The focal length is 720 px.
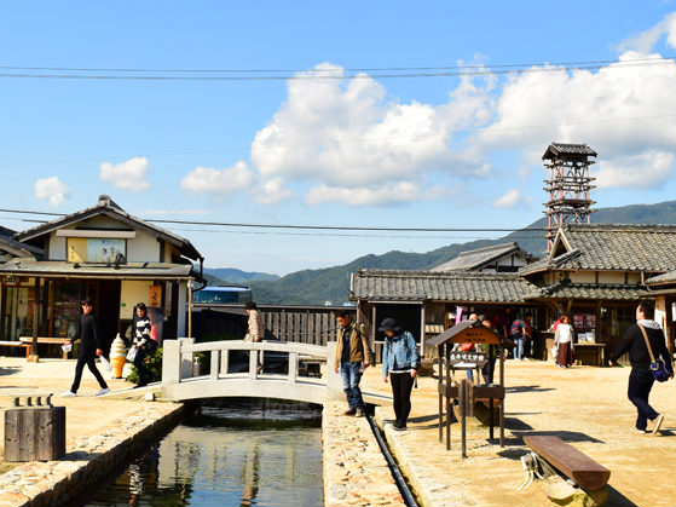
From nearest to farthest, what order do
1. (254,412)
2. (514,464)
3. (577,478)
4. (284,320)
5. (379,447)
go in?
(577,478) < (514,464) < (379,447) < (254,412) < (284,320)

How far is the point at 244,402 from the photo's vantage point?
18.3 m

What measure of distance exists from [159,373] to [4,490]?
8.95 metres

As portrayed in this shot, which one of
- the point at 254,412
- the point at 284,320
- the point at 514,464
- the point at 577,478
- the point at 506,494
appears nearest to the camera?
the point at 577,478

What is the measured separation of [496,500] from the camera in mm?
6609

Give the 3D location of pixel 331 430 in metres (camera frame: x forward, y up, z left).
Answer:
(11.34, -2.80, 0.10)

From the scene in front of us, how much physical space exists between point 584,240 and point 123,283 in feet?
54.3

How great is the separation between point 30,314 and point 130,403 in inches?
366

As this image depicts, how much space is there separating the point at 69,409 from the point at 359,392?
530 centimetres

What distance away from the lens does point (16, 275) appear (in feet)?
66.0

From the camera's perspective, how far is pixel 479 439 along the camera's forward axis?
32.3ft

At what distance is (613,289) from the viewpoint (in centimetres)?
2500

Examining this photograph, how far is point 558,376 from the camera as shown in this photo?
19.5 metres

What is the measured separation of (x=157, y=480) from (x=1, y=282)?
47.1ft

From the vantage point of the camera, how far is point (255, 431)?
14.0m

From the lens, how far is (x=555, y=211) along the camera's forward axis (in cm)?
5637

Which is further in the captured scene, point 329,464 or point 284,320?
point 284,320

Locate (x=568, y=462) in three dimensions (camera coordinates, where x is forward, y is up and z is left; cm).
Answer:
(611, -176, -194)

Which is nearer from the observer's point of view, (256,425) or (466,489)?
(466,489)

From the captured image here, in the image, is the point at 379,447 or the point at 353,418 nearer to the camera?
the point at 379,447

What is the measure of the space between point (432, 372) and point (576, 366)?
5.26 m

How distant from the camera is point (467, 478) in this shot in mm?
7581

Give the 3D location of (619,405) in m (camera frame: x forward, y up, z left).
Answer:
(13.70, -2.87, -5.28)
